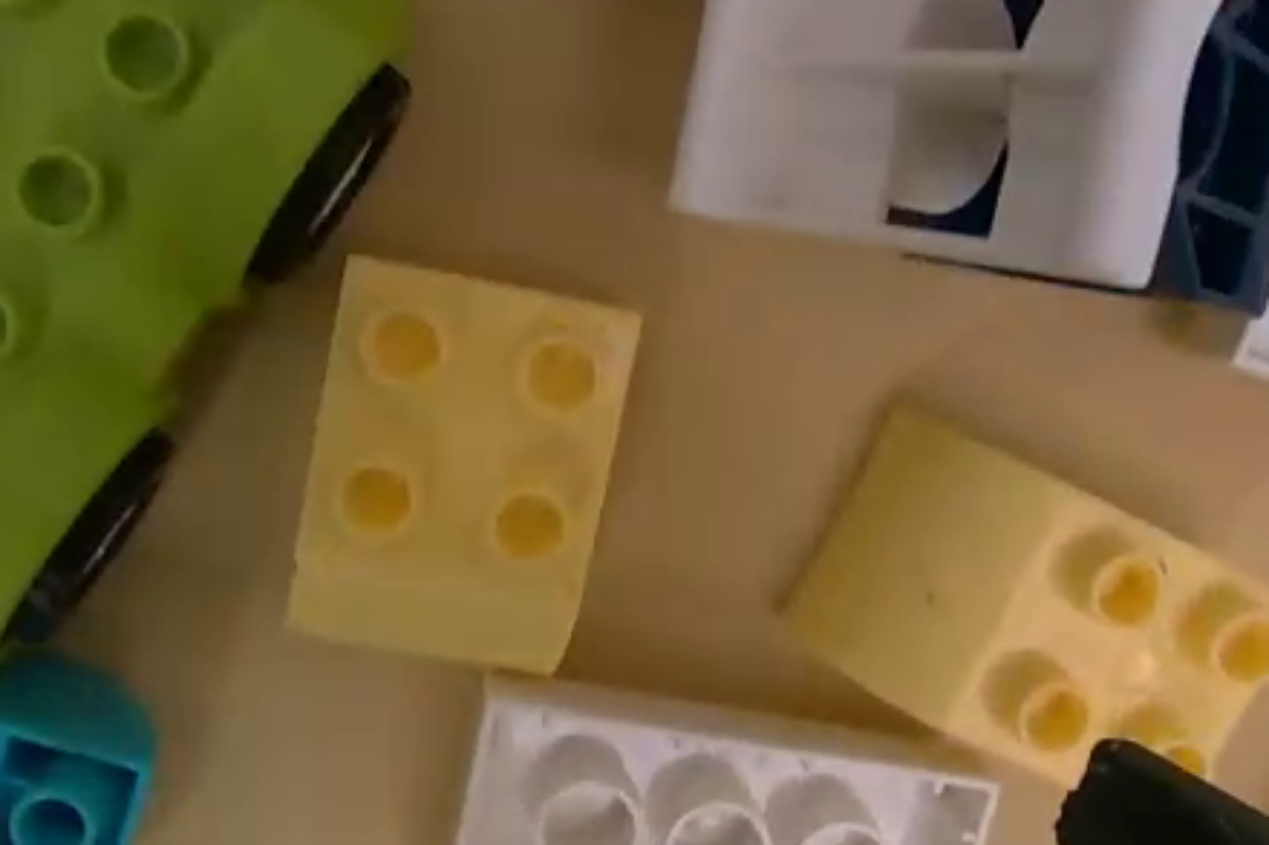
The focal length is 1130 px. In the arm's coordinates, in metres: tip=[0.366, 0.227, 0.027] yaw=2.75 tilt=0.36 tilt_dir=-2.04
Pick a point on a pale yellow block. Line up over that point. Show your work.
Pale yellow block: at (468, 462)
Going straight down, the gripper lands at: (511, 663)
Error right in the picture ~ -0.005 m
Error up in the picture ~ 0.024 m
Picture right, in the arm's axes = (cos(yaw), sin(yaw)) = (cos(2.75), sin(2.75)) = (-0.924, 0.382)
Picture up, in the arm's axes = (-sin(yaw), cos(yaw)) = (-0.382, -0.924)
Move = error right * picture right + error up * picture up = -0.005 * (-0.924, 0.382) + 0.024 * (-0.382, -0.924) = (-0.005, -0.024) m
New position = tip + move = (0.366, 0.227) + (-0.005, -0.024) = (0.361, 0.203) m
Length of the move = sqrt((-0.005)**2 + (-0.024)**2) = 0.025 m
Lined up before the move (within 0.02 m)? 0.025 >= 0.02, so no
